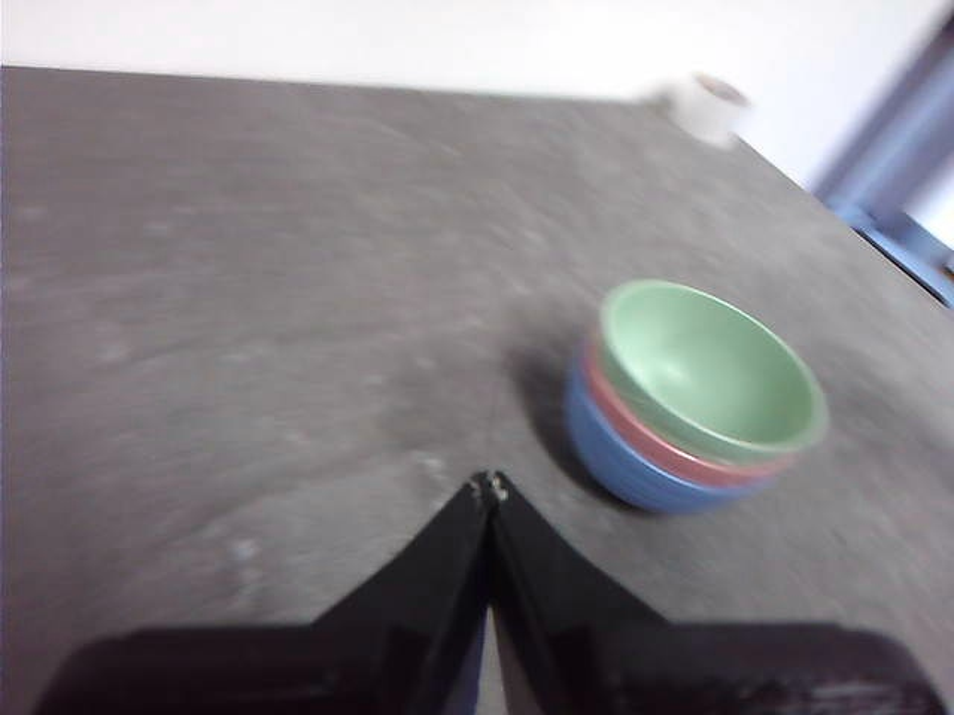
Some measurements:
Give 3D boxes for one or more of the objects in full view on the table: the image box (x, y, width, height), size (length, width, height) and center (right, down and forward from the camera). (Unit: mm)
1. blue bowl: [565, 356, 201, 156], [133, 40, 69], [93, 77, 441] mm

